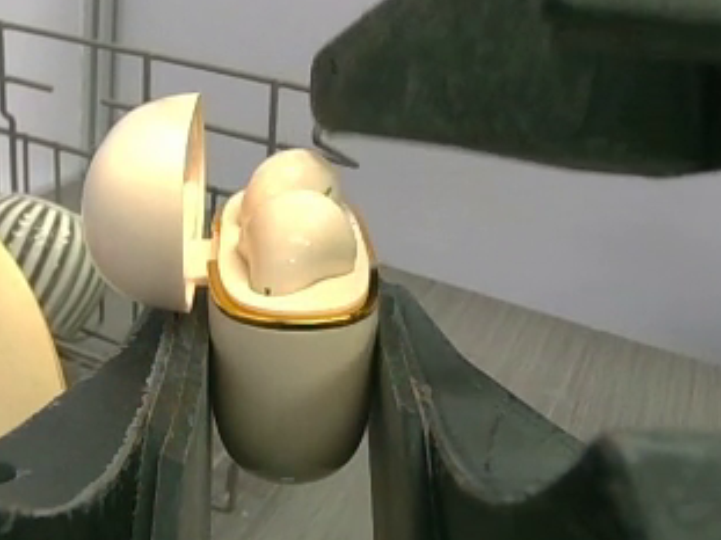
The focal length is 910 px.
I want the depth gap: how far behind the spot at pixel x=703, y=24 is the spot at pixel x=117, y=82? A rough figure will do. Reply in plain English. Compared with the spot at pixel x=703, y=24, the spot at pixel x=117, y=82 is farther from the lens by 885 mm.
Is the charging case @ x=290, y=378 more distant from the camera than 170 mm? No
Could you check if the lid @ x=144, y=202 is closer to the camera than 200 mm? Yes
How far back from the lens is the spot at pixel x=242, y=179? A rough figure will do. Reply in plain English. From the lens, the spot at pixel x=242, y=179 is about 944 mm away.
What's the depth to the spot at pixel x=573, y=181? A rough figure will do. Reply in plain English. In this image, the depth of the spot at pixel x=573, y=181 is roughly 826 mm.
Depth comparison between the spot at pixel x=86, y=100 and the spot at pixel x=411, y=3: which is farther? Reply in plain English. Between the spot at pixel x=86, y=100 and the spot at pixel x=411, y=3, the more distant from the lens is the spot at pixel x=86, y=100.
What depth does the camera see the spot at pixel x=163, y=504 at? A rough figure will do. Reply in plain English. The depth of the spot at pixel x=163, y=504 is 83 mm.
